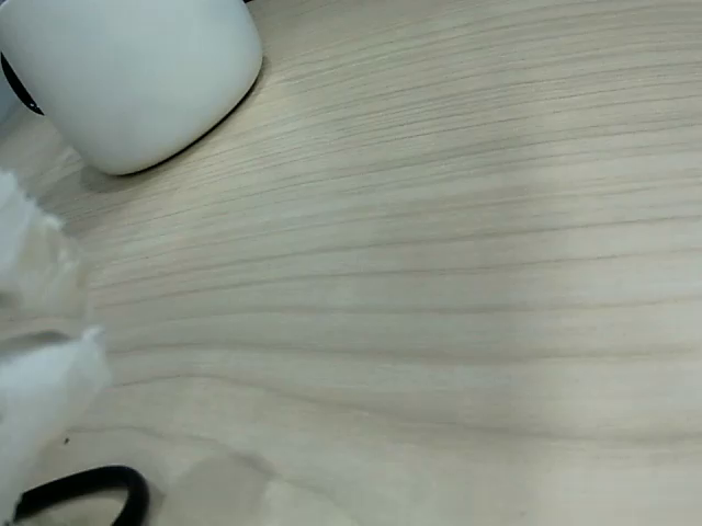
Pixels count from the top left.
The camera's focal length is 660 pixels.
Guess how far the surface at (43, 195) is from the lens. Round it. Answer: 26 centimetres
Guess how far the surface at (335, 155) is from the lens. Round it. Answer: 16 centimetres
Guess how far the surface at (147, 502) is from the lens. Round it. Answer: 11 centimetres
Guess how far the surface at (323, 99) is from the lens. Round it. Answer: 19 centimetres
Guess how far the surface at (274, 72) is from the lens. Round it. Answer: 23 centimetres
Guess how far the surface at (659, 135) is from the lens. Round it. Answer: 12 centimetres
